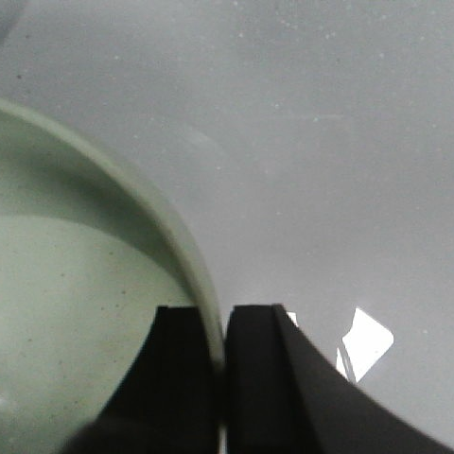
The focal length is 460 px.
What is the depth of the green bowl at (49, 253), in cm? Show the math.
Physical size ≈ 9.9 cm
Opposite edges: (67, 128), (67, 435)
Apparent size = 435 - 128 = 307 px
Depth = focal length × physical size / apparent size = 460 × 9.9 / 307 = 14.8 cm
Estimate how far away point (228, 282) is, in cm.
16.7
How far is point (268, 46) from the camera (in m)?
0.154
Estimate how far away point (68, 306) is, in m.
0.153
